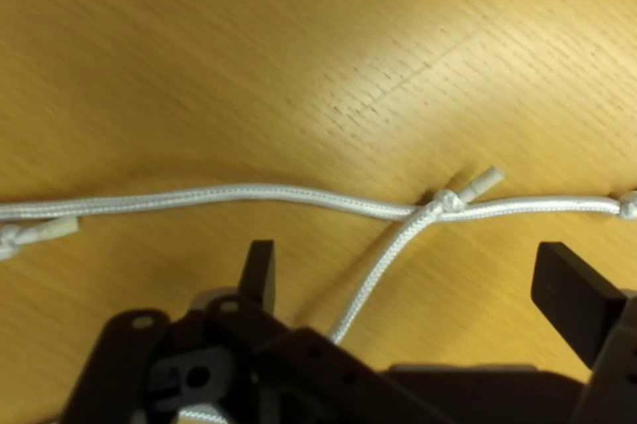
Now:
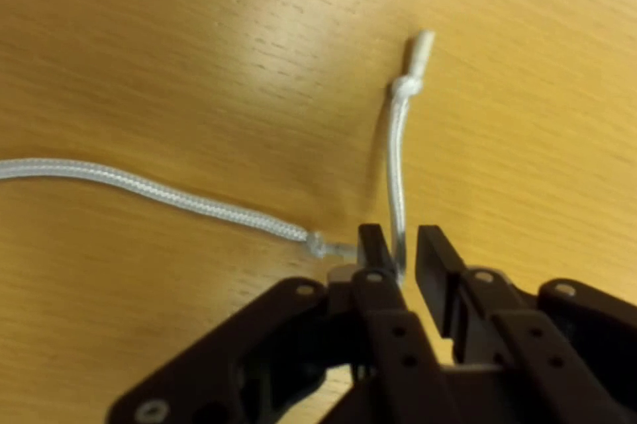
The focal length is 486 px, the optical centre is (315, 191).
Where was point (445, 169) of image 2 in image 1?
out of view
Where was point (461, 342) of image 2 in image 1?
on the gripper
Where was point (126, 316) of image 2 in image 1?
out of view
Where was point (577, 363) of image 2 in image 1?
on the gripper
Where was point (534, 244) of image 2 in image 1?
out of view
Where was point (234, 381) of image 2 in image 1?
on the gripper
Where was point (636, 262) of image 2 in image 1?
out of view
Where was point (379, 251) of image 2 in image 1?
on the gripper
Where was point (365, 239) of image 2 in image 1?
on the gripper
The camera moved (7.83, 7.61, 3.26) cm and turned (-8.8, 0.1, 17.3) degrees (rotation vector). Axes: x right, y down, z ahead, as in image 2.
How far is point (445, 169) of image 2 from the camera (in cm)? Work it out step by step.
Same point in image 1: out of view, so can't triangulate
Depth ≈ 21.0 cm
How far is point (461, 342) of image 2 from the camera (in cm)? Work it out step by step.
Same point in image 1: it moves with the camera, so can't triangulate
Depth ≈ 13.4 cm
